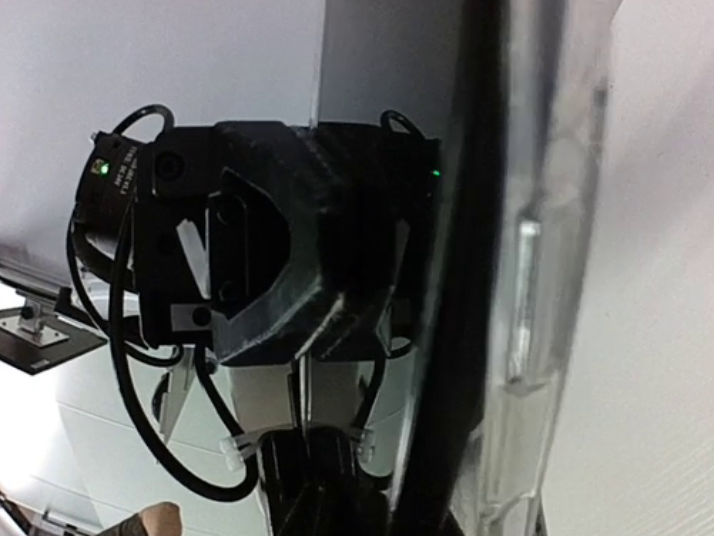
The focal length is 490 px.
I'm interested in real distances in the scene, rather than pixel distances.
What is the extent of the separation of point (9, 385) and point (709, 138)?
2.33 meters

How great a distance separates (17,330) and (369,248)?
86.5 centimetres

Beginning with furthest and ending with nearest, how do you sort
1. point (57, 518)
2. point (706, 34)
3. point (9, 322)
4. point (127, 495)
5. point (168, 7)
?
point (57, 518)
point (127, 495)
point (9, 322)
point (168, 7)
point (706, 34)

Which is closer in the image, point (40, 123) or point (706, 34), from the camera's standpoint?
point (706, 34)

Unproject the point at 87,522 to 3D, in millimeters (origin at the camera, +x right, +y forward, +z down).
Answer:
(-1851, 2708, 1742)

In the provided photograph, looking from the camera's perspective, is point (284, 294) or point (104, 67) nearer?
point (284, 294)

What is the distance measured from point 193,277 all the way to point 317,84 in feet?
1.34

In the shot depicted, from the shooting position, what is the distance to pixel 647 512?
239 millimetres

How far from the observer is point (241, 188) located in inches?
4.81

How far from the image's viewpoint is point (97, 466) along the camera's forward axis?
1976 millimetres

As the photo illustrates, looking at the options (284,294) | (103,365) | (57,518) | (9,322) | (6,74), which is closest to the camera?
(284,294)

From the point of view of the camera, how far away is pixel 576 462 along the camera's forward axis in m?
0.32

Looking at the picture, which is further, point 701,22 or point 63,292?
point 63,292

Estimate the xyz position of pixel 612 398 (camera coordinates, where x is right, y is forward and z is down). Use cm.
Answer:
(18.1, 31.0, 9.5)

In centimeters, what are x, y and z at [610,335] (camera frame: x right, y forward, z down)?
(18.8, 33.0, 5.2)

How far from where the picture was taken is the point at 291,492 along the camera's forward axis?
143 mm

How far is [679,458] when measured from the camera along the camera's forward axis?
23.2 cm

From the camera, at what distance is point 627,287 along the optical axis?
0.33m

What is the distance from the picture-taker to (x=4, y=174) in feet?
1.93

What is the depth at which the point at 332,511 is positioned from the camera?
0.274 ft

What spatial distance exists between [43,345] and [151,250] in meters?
0.73

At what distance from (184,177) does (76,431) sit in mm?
2130

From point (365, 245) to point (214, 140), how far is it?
0.250 feet
